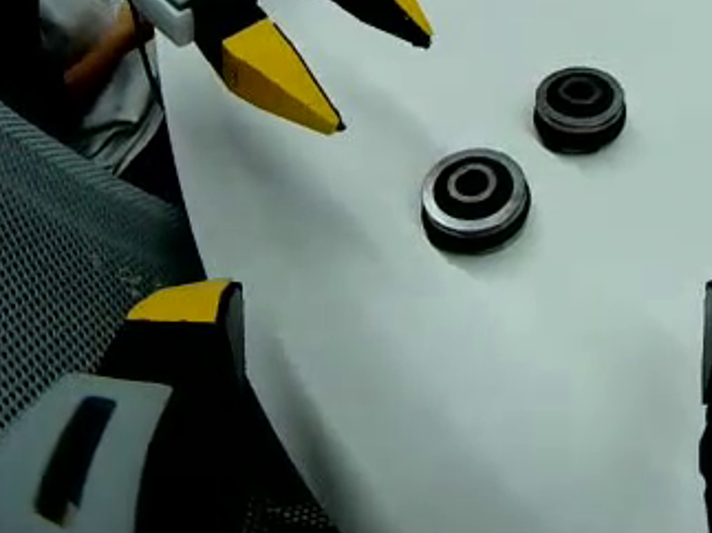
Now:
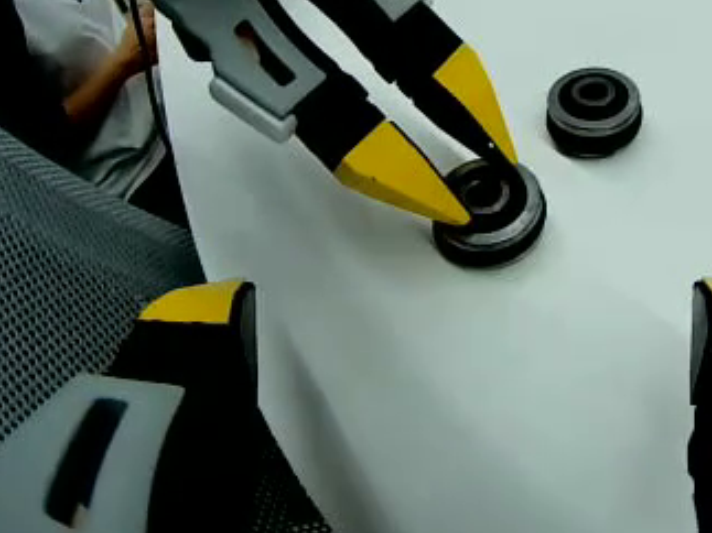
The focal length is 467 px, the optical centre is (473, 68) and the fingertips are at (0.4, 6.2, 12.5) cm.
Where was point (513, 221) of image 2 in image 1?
[498, 210]
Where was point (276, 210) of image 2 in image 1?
[268, 191]
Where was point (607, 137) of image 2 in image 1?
[592, 134]
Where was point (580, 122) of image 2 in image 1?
[566, 118]
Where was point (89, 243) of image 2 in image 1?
[87, 218]
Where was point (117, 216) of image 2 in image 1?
[114, 193]
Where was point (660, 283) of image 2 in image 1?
[647, 278]
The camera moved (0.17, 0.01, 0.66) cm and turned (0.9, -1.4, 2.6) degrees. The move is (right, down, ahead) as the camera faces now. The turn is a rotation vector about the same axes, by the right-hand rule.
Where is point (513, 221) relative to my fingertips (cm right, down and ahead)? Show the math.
Same point in image 1: (498, 210)
Lens distortion: small
Corrected for the turn = (498, 210) rotated by (-0.9, 1.4, -2.6) degrees = (516, 217)
Disparity in y = 217 − 221 = -4 px, too small to triangulate
Estimated depth ≈ 15.7 cm
Right of the camera ≈ 1.4 cm
Down from the camera ≈ 5.4 cm
From the fingertips = (right, down, depth) − fingertips = (1.4, 5.4, 15.7) − (0.4, 6.2, 12.5) = (1.0, -0.8, 3.2) cm
Between the fingers? no
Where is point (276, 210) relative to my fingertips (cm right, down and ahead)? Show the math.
Same point in image 1: (268, 191)
Lens distortion: large, but it has little effect on this depth
Corrected for the turn = (268, 191) rotated by (-0.9, 1.4, -2.6) degrees = (286, 206)
Disparity in x = 286 − 276 = 10 px
Pixels from centre = 286 − 473 = -187 px
Depth = (focal length × move right − pixels from centre × move ahead) ÷ disparity = (467 × 0.17 − (-187) × 0.66) ÷ 10 = (79.39 − (-123.42)) ÷ 10 = 202.81 ÷ 10 = 20.3 cm
Right of the camera ≈ -9.4 cm
Down from the camera ≈ 6.8 cm
From the fingertips = (right, down, depth) − fingertips = (-9.4, 6.8, 20.3) − (0.4, 6.2, 12.5) = (-9.8, 0.6, 7.8) cm
Between the fingers? no
